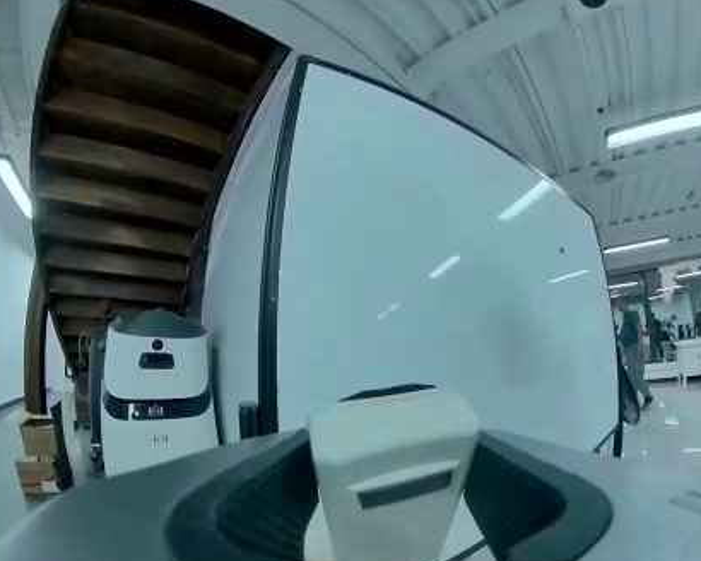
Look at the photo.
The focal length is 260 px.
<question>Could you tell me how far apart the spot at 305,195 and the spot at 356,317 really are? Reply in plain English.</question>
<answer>Roughly 17.5 centimeters.</answer>
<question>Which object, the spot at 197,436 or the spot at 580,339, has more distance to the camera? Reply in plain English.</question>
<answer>The spot at 197,436 is the more distant one.</answer>
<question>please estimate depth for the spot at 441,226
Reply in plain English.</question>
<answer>Around 42.3 centimeters.</answer>
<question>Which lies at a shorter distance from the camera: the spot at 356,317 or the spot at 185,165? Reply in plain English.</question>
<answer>That would be the spot at 356,317.</answer>
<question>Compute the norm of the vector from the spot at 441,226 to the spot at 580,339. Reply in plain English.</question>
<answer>Roughly 56.1 centimeters in a straight line.</answer>
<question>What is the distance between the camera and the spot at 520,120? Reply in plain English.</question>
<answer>Somewhere near 166.7 centimeters.</answer>
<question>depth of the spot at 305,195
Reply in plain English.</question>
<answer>That's 34.5 centimeters.</answer>
